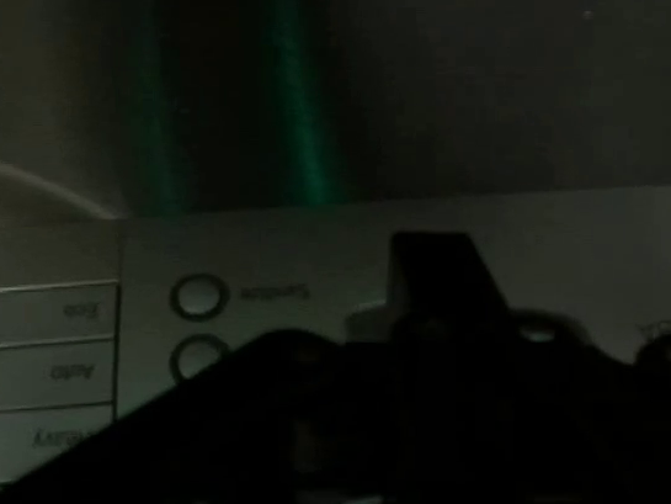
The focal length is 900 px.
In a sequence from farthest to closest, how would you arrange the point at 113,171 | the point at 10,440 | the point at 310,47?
the point at 310,47, the point at 113,171, the point at 10,440

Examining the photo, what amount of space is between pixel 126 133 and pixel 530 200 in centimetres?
12.1

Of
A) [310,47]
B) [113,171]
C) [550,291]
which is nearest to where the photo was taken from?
[550,291]

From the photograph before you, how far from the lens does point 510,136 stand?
268 millimetres

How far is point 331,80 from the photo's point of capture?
0.941ft

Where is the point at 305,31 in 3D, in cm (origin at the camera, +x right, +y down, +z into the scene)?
(-1.0, -7.6, 30.7)

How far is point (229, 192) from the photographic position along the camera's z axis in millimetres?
250

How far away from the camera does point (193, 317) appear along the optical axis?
0.657ft

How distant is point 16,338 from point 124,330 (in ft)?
0.078

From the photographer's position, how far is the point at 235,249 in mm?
212

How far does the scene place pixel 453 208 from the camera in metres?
0.223

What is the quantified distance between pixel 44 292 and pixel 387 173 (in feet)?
0.336

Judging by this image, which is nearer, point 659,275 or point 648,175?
point 659,275

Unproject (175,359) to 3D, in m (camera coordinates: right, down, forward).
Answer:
(-0.035, 0.023, 0.195)

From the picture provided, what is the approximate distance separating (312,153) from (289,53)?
52 millimetres

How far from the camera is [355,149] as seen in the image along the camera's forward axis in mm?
265

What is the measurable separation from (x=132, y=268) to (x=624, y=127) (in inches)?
5.97

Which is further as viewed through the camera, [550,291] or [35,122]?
[35,122]

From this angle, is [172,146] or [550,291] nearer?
[550,291]

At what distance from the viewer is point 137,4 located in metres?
0.318

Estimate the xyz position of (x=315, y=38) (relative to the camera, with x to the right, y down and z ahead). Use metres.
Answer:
(-0.007, -0.072, 0.303)

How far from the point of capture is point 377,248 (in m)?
0.214
